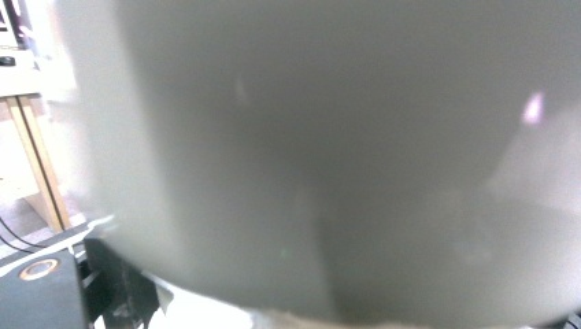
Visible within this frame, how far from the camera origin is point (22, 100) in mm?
1139

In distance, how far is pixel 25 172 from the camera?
1.221 meters

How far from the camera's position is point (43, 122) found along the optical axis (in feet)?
3.968

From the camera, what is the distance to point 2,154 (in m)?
1.145

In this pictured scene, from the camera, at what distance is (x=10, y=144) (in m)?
1.155

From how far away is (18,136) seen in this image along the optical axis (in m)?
1.164

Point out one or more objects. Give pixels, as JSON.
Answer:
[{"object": "tumbler", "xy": [329, 158]}]

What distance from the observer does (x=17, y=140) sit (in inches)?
45.91
